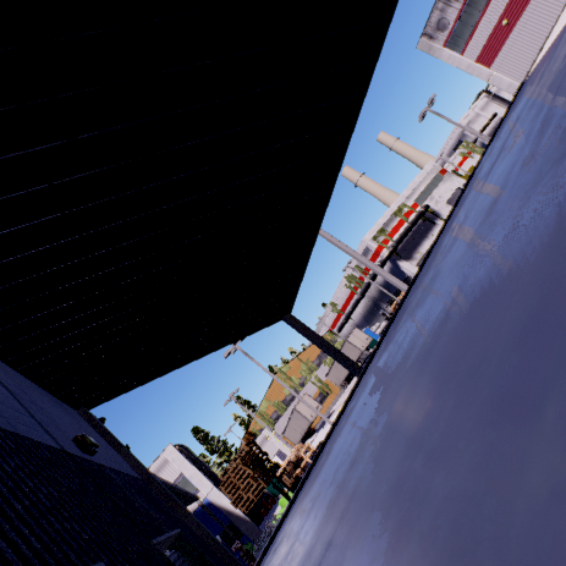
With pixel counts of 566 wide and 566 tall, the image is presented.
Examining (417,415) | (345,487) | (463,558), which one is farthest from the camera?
(345,487)

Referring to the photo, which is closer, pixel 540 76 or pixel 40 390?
pixel 540 76

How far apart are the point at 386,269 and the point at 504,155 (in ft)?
198

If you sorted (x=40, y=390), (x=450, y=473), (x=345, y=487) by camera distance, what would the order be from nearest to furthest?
(x=450, y=473), (x=345, y=487), (x=40, y=390)

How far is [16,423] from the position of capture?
375 centimetres

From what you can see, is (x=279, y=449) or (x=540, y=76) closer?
(x=540, y=76)

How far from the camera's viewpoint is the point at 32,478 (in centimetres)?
279

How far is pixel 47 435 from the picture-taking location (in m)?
4.43

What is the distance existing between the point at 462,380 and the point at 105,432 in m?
10.3

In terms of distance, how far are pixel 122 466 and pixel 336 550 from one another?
27.0 ft

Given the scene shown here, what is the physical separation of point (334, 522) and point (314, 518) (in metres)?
0.36

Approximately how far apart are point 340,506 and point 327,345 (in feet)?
34.0

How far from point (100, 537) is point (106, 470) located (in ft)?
11.0

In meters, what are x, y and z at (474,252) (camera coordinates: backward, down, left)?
(-1.91, -0.14, -0.90)

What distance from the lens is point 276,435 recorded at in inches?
1599

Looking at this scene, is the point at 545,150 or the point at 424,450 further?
the point at 545,150

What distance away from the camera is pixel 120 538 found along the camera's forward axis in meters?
3.37

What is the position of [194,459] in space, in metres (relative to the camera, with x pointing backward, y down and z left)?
(-37.65, 17.40, 8.79)

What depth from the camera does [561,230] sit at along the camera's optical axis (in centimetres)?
107

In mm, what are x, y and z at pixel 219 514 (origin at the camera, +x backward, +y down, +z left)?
(-30034, 18181, 5087)

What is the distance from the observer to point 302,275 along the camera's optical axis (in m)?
10.1

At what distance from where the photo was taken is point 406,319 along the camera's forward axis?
8.73 ft

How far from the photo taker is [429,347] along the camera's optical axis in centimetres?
163
